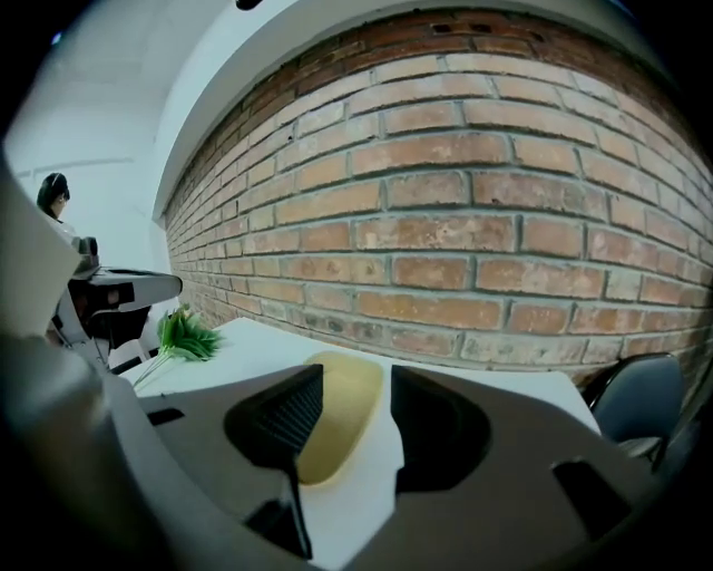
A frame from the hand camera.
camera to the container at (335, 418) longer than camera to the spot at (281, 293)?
no
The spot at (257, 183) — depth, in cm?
The depth is 33.6 cm.
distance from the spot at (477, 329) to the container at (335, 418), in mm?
My estimate is 231 mm.
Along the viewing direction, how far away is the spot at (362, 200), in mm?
The depth is 243 mm.
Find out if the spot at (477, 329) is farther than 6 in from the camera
yes
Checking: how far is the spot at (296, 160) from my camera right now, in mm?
Looks like 275 mm.
